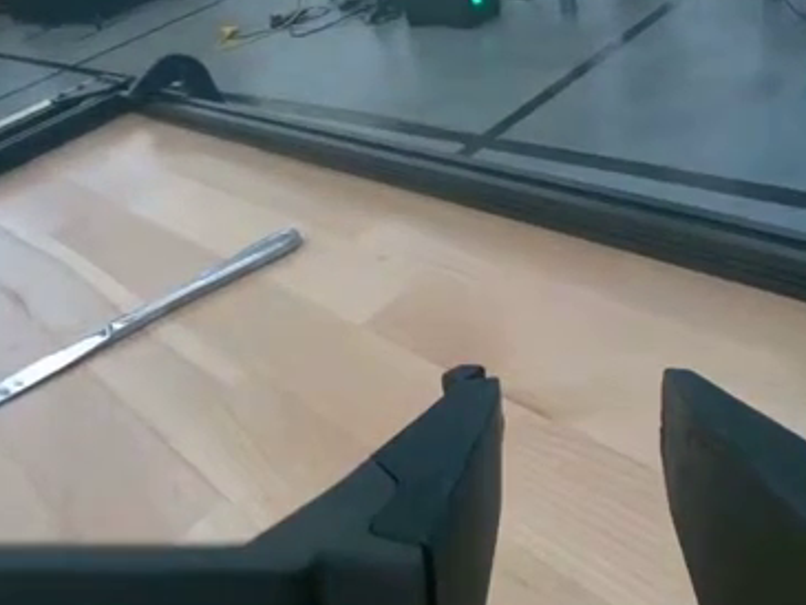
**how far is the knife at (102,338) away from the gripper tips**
35.7 centimetres

